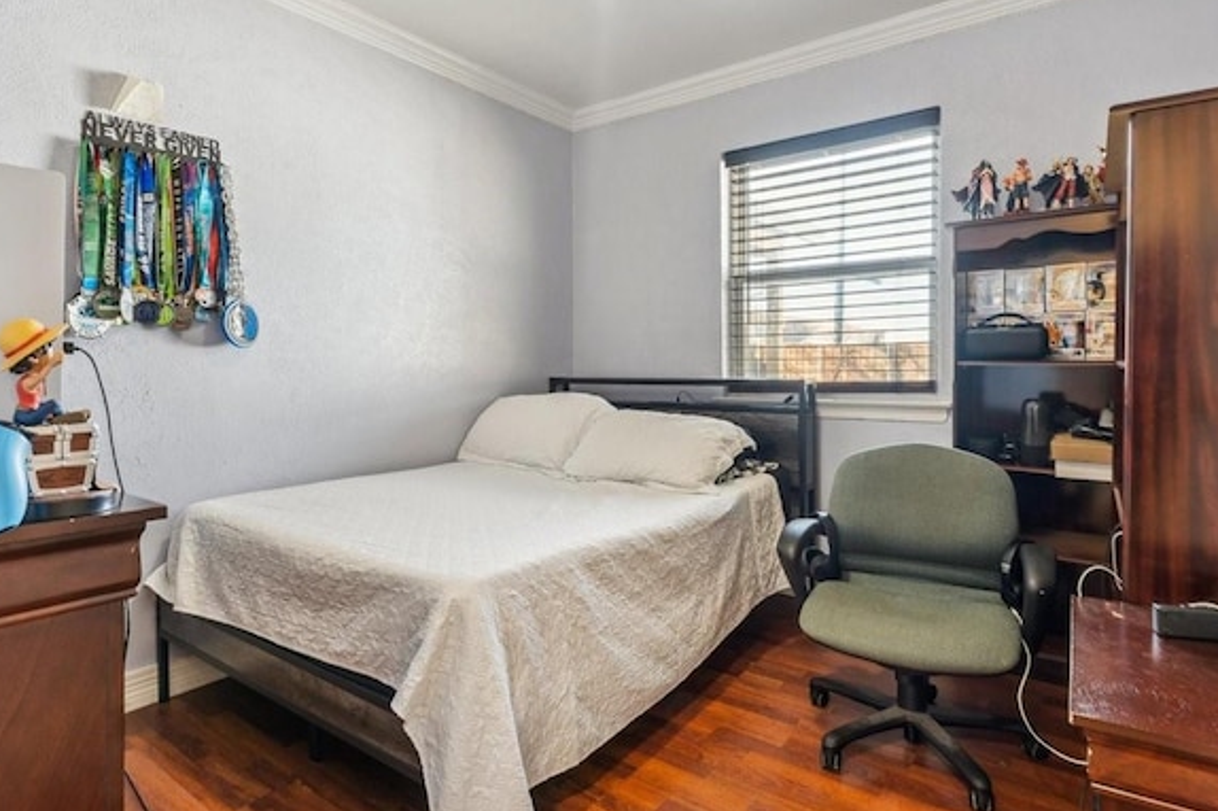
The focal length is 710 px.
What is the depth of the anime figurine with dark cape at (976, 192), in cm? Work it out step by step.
Edge pixels: (997, 175), (963, 211)
Actual size ≈ 18.3 cm
Apparent size = sqrt((997 - 963)^2 + (211 - 175)^2) = 50 px
Depth = focal length * actual size / apparent size = 710 * 18.3 / 50 = 259.9 cm
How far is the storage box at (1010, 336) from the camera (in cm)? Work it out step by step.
Edge pixels: (961, 337), (1049, 337)
Actual size ≈ 30.3 cm
Apparent size = 1049 - 961 = 88 px
Depth = focal length * actual size / apparent size = 710 * 30.3 / 88 = 244.5 cm
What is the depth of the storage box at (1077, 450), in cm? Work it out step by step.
Edge pixels: (1049, 446), (1113, 451)
Actual size ≈ 20.6 cm
Apparent size = sqrt((1113 - 1049)^2 + (451 - 446)^2) = 64 px
Depth = focal length * actual size / apparent size = 710 * 20.6 / 64 = 228.5 cm
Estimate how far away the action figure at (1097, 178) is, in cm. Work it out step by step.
Edge pixels: (1095, 147), (1103, 202)
Actual size ≈ 19.2 cm
Apparent size = sqrt((1103 - 1095)^2 + (202 - 147)^2) = 56 px
Depth = focal length * actual size / apparent size = 710 * 19.2 / 56 = 243.4 cm
